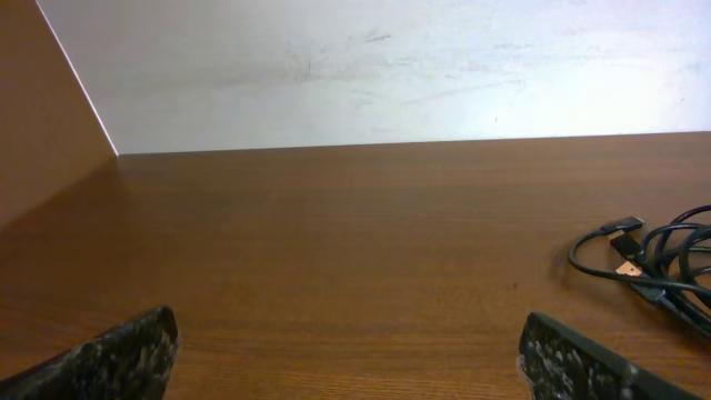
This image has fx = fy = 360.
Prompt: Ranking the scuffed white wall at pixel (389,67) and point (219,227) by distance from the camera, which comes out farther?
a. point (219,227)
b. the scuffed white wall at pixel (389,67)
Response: b.

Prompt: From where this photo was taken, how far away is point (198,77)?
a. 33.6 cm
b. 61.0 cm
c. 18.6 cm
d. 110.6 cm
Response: b.

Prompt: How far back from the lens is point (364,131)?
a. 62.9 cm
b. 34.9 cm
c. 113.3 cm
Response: a.

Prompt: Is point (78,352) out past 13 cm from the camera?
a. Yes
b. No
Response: b.

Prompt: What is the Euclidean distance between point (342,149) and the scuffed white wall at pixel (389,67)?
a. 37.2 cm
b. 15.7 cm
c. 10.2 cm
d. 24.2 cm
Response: b.

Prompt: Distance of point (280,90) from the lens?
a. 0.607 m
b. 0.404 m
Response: a.

